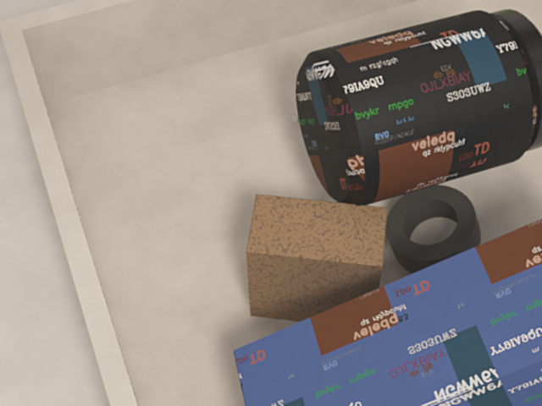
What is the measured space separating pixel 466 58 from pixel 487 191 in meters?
0.134

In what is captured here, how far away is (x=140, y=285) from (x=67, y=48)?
163 millimetres

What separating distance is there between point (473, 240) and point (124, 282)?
20.6cm

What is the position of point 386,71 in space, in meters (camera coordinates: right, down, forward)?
(0.059, -0.067, 0.507)

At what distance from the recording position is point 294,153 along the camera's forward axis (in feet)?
2.108

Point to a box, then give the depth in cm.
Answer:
[312, 255], 51.3 cm

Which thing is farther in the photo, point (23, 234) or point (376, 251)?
point (23, 234)

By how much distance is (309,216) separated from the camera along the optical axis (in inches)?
20.74

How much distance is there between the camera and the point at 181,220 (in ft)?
2.018

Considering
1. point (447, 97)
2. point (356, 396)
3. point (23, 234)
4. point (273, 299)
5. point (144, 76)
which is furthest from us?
point (144, 76)

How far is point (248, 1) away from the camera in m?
0.658

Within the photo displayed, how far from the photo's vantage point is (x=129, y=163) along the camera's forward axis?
0.640 metres

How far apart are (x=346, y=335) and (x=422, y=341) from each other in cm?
3.8

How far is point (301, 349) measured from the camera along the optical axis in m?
0.476

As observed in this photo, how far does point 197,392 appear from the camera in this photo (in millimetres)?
551

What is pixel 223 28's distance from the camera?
2.198 ft

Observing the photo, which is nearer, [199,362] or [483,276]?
[483,276]

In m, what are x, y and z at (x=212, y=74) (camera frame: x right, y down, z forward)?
(-0.040, -0.088, 0.681)
